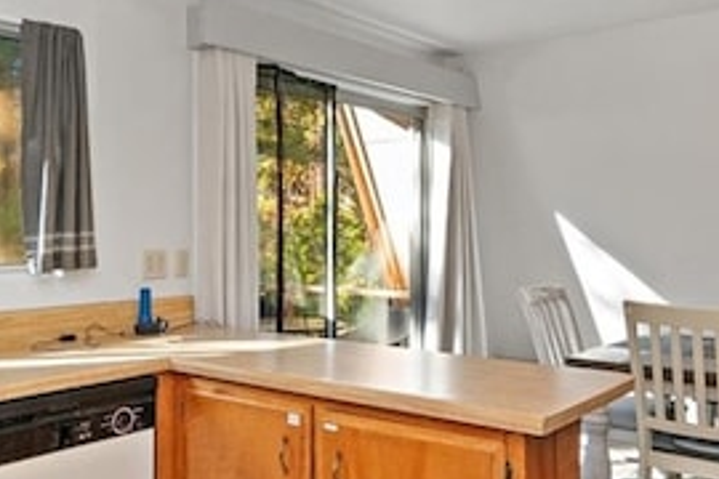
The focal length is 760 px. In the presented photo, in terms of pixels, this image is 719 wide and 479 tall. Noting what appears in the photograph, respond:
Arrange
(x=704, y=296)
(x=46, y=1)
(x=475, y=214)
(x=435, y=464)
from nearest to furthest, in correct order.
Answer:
(x=435, y=464) → (x=46, y=1) → (x=704, y=296) → (x=475, y=214)

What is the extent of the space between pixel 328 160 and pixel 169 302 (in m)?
1.46

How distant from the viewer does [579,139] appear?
472cm

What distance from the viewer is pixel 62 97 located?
9.15 feet

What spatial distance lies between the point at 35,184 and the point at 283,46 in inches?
56.2

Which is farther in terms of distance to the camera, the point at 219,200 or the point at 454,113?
the point at 454,113

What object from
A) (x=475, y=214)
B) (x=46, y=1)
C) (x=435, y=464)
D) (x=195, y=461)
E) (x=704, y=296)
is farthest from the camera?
(x=475, y=214)

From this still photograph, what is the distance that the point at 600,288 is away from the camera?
4.63 meters

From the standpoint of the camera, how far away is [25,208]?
2705 millimetres

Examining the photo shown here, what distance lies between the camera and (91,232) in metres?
2.85

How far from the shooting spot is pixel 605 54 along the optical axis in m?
4.59

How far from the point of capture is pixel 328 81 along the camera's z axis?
4.17 metres

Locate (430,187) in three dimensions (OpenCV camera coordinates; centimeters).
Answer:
(46, -34, 504)

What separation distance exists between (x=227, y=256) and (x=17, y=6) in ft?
4.22

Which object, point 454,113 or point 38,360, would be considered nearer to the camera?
point 38,360

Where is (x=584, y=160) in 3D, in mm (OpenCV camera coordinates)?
(1371, -480, 4704)

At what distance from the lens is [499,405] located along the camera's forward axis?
64.9 inches

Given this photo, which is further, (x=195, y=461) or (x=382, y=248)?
(x=382, y=248)

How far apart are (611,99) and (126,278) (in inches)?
120

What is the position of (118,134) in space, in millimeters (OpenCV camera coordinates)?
(-972, -423, 3028)

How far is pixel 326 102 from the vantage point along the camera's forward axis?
14.0 feet

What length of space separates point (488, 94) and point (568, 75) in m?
0.56

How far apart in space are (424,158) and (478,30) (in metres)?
0.91
